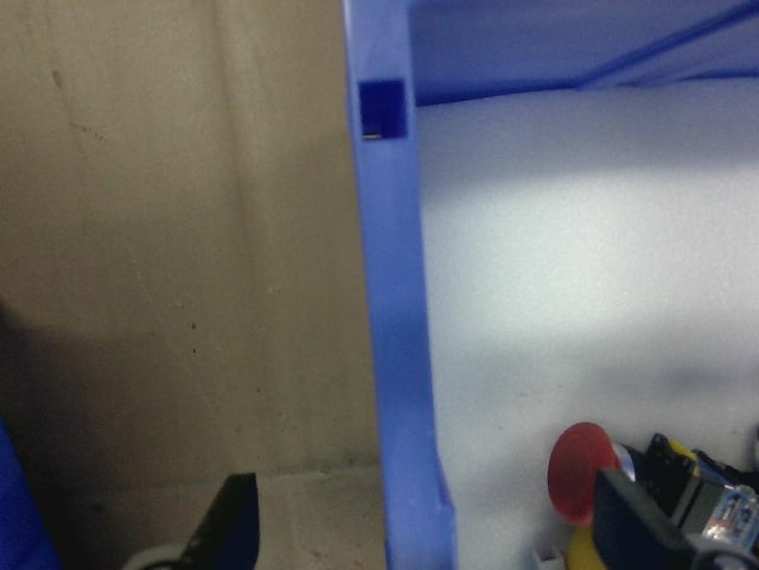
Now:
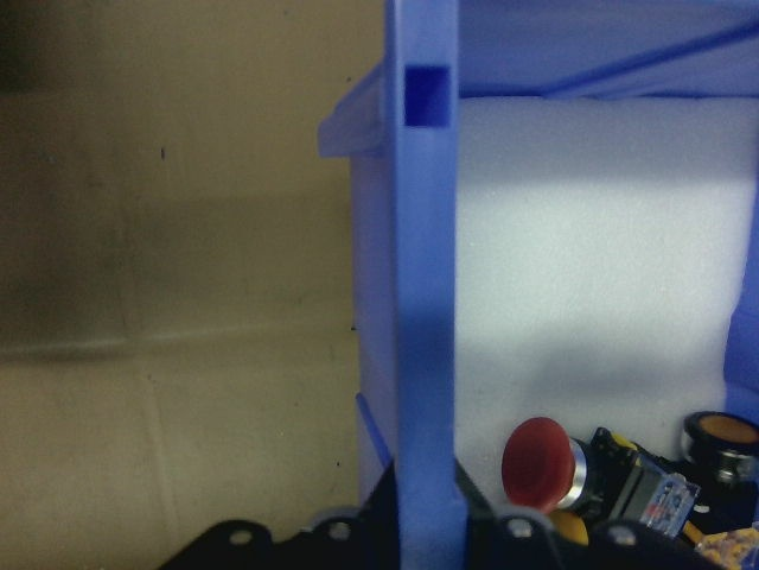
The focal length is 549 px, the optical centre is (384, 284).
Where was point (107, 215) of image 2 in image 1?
out of view
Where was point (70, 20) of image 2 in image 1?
out of view
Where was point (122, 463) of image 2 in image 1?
out of view
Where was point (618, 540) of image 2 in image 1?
on the gripper
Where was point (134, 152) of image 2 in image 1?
out of view
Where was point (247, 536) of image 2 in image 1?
on the gripper
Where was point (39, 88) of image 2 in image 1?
out of view
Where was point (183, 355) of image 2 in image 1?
out of view
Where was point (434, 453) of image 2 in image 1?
moved
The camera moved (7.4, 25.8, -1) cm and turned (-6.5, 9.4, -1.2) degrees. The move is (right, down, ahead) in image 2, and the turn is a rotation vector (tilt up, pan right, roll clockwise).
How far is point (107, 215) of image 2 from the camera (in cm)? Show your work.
In image 1: out of view, so can't triangulate
Depth by eye ≈ 30.4 cm
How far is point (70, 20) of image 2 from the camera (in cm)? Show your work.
In image 1: out of view, so can't triangulate
Depth by eye ≈ 27.1 cm
